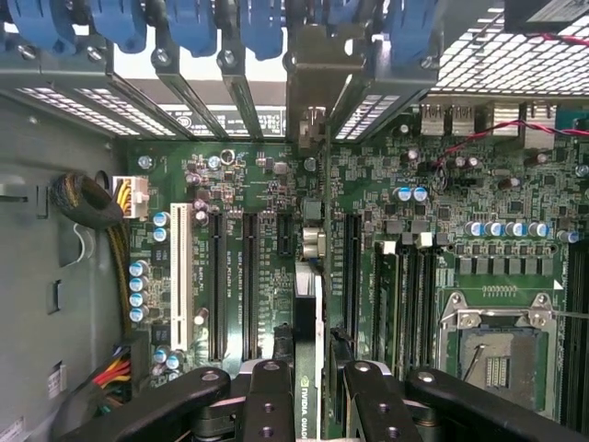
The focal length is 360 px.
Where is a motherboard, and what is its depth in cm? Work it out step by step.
Pixel: (434, 257)
Edges: (133, 290), (569, 276)
Size in the image = √((569 − 133)² + (290 − 276)²) = 436 px
Actual size ≈ 27.1 cm
Distance from the camera = focal length × actual size / size in the image = 360 × 27.1 / 436 = 22.4 cm
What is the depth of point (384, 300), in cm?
22.5
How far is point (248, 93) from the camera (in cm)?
13.4
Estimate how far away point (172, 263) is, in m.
0.212
